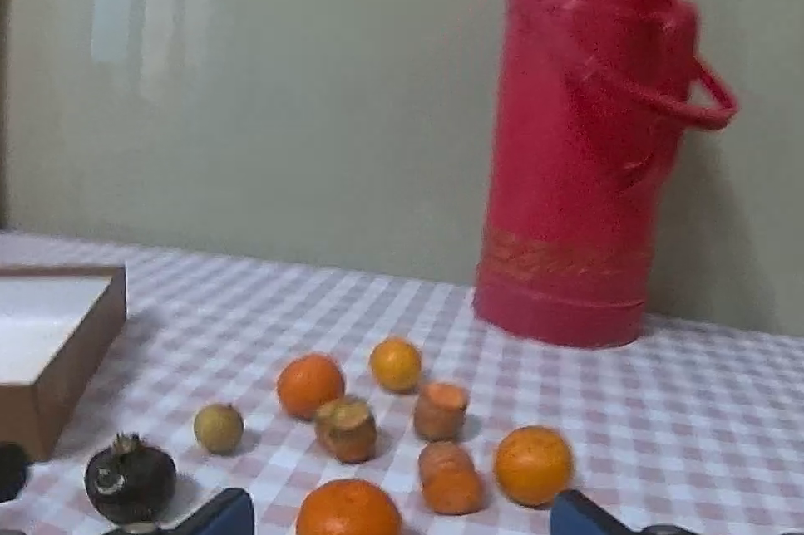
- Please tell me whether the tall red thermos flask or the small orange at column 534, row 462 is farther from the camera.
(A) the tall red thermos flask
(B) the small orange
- (A) the tall red thermos flask
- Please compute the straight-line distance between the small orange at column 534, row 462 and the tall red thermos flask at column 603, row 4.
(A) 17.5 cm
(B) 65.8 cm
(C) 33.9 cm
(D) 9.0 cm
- (C) 33.9 cm
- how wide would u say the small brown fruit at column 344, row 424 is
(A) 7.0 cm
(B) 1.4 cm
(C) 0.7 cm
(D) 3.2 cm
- (D) 3.2 cm
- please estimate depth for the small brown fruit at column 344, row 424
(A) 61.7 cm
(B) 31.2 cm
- (B) 31.2 cm
